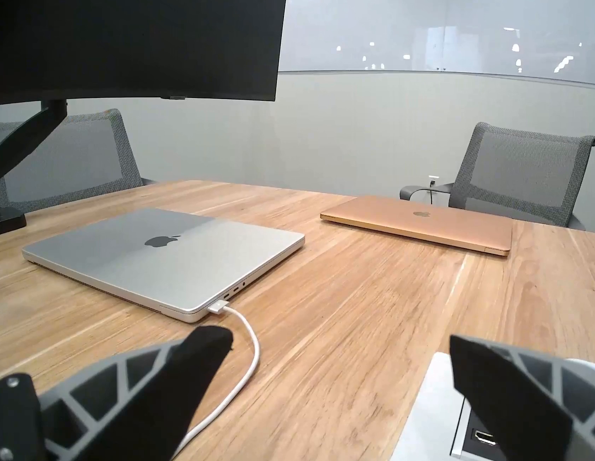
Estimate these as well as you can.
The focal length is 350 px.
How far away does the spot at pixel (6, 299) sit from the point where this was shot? 33.8 centimeters from the camera.
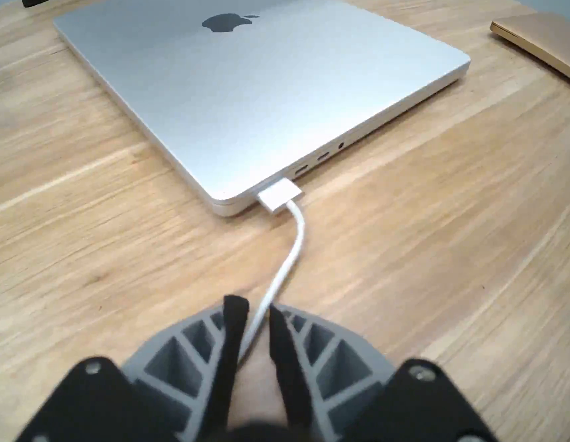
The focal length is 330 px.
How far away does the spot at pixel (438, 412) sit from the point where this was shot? 6.5 centimeters from the camera.
